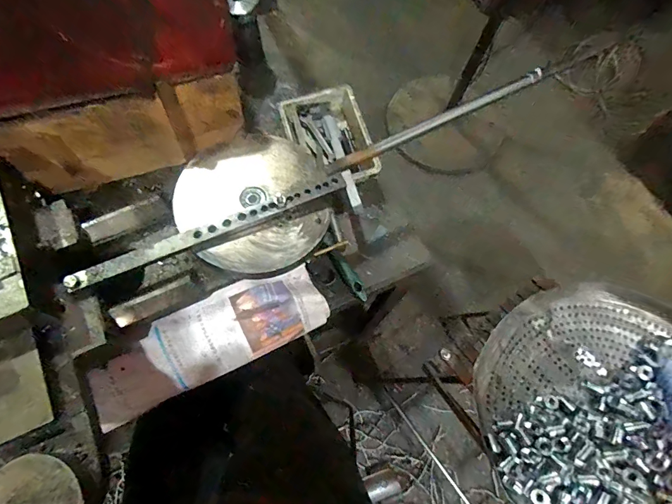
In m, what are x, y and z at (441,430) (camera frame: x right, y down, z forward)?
(0.313, 0.541, 1.161)

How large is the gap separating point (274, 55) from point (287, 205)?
446mm

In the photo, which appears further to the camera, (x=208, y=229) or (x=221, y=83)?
(x=221, y=83)

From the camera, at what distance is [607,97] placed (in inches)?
64.90

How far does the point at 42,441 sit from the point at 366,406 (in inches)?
38.51

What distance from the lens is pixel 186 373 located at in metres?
0.512

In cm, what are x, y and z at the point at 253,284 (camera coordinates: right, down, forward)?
(-11.8, 4.6, 53.6)

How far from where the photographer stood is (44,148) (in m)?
0.556

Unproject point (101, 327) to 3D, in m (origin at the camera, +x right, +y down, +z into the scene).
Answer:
(-0.253, 0.081, 0.390)

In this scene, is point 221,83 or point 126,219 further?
point 221,83

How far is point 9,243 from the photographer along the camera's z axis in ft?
1.204

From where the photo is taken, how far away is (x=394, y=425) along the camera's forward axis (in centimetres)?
117.1

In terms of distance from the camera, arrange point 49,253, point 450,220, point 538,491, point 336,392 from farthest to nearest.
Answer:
point 450,220, point 336,392, point 538,491, point 49,253

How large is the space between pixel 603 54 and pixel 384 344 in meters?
1.416

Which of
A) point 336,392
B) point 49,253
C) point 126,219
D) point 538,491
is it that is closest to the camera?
point 49,253

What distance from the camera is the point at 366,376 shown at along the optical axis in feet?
3.996

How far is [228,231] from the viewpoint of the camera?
1.443ft

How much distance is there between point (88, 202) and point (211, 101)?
0.875 feet

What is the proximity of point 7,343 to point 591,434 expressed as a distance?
733 mm

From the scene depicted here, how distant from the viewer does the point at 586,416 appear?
56.5 centimetres

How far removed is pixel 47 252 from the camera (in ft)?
1.360

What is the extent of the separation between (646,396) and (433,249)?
96.9cm
